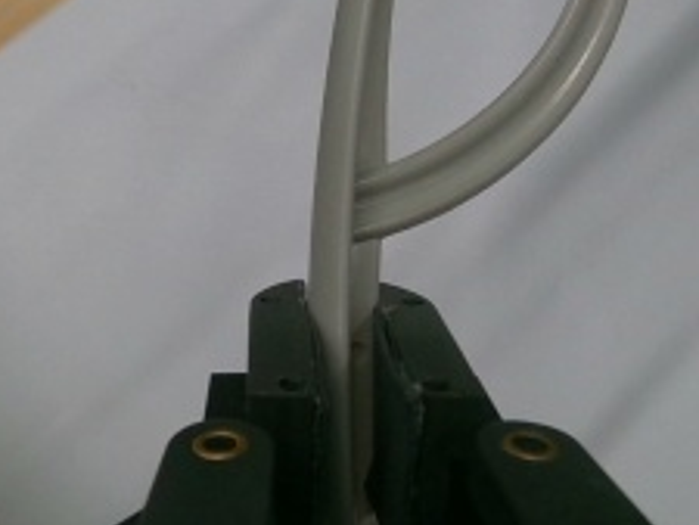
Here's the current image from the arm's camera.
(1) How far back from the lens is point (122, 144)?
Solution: 12.7 inches
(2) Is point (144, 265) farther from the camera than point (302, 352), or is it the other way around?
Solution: point (144, 265)
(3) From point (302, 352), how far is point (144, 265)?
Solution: 8.4 inches
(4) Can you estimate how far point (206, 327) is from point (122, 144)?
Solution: 4.6 inches
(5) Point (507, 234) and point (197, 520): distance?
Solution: 8.7 inches
